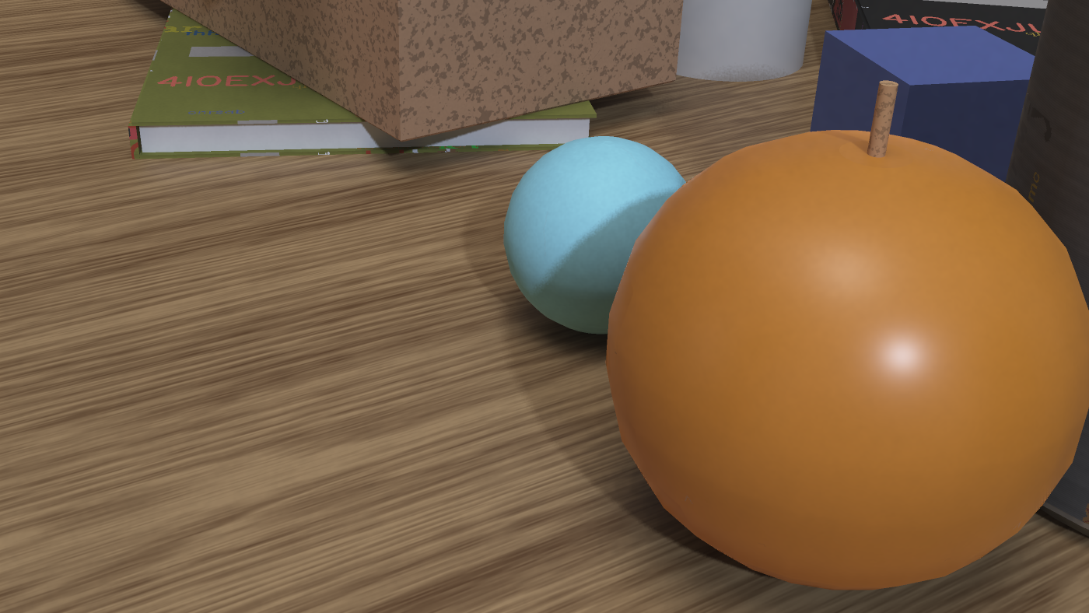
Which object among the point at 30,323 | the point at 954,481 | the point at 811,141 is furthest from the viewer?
the point at 30,323

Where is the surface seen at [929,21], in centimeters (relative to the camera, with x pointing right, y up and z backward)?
(12.6, 9.3, -40.3)

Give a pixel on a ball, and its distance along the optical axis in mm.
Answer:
[583, 225], 231 mm

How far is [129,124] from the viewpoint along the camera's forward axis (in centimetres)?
32.3

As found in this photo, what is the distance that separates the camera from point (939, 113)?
0.28 metres

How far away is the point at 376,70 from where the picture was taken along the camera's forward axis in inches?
12.46

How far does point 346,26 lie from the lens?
323mm

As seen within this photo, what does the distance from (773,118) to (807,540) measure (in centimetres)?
23.3

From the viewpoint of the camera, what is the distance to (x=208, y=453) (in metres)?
0.21

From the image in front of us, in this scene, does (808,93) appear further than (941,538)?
Yes

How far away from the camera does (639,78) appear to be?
1.178ft

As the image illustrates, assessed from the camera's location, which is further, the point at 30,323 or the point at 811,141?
the point at 30,323

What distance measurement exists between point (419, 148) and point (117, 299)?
0.10m

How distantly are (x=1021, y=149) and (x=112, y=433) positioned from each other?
0.16m

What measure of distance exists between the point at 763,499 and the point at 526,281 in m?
0.09

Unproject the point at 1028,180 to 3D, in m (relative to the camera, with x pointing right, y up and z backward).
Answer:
(0.077, 0.020, -0.197)

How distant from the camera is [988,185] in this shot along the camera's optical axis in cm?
16.9

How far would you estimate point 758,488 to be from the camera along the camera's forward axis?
6.33 inches
